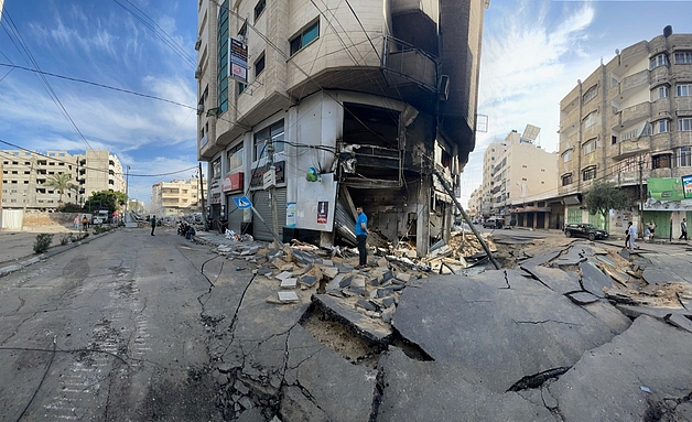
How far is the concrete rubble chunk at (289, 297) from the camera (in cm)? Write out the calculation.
Edges: (277, 297), (298, 296)
True size ≈ 38.3 cm
Apparent size = √((298 − 277)² + (297 − 296)²) = 21 px
Focal length ≈ 260 px
Depth = focal length × true size ÷ apparent size = 260 × 38.3 ÷ 21 = 474.2 cm
